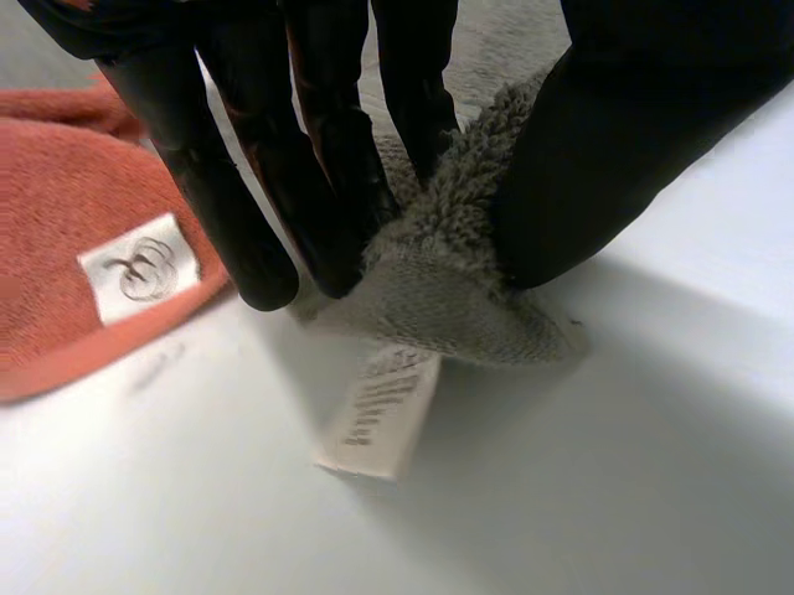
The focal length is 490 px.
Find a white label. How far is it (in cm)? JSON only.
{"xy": [147, 265], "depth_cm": 21.6}
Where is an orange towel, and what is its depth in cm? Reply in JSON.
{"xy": [78, 186], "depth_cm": 21.7}
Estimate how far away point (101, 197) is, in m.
0.217
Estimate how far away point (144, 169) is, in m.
0.218
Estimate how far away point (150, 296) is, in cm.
21.5
